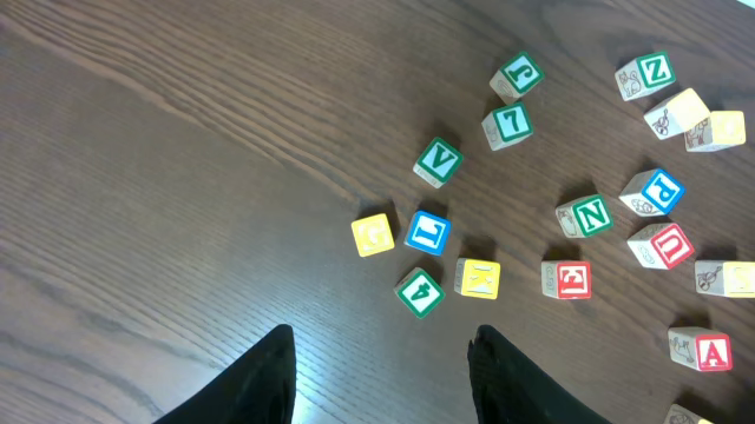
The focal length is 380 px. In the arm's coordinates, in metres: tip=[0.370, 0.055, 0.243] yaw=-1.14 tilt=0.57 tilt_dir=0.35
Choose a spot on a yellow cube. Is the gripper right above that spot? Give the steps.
Yellow cube: at (373, 237)
Where the gripper would land: (364, 279)
Offset right in the picture ~ 0.007 m
Offset up in the picture ~ 0.036 m
Picture right, in the arm's axes = (cos(yaw), sin(yaw)) = (cos(-1.14), sin(-1.14)) = (0.418, -0.909)
Picture up, in the arm's axes = (-sin(yaw), cos(yaw)) = (0.909, 0.418)
Move = offset right * picture right + offset up * picture up = 0.007 * (0.418, -0.909) + 0.036 * (0.909, 0.418) = (0.036, 0.009) m
New position = tip + move = (0.370, 0.055) + (0.036, 0.009) = (0.406, 0.064) m
Length of the move = sqrt(0.036**2 + 0.009**2) = 0.037 m
Lined up (within 0.02 m)? 0.037 >= 0.02, so no
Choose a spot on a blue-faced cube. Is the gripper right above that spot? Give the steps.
Blue-faced cube: at (428, 233)
Where the gripper would land: (364, 279)
Offset right in the picture ~ 0.052 m
Offset up in the picture ~ 0.040 m
Picture right, in the arm's axes = (cos(yaw), sin(yaw)) = (cos(-1.14), sin(-1.14)) = (0.418, -0.909)
Picture up, in the arm's axes = (-sin(yaw), cos(yaw)) = (0.909, 0.418)
Move = offset right * picture right + offset up * picture up = 0.052 * (0.418, -0.909) + 0.040 * (0.909, 0.418) = (0.058, -0.031) m
New position = tip + move = (0.370, 0.055) + (0.058, -0.031) = (0.428, 0.024) m
Length of the move = sqrt(0.058**2 + (-0.031)**2) = 0.066 m
Lined up (within 0.02 m)? 0.066 >= 0.02, so no
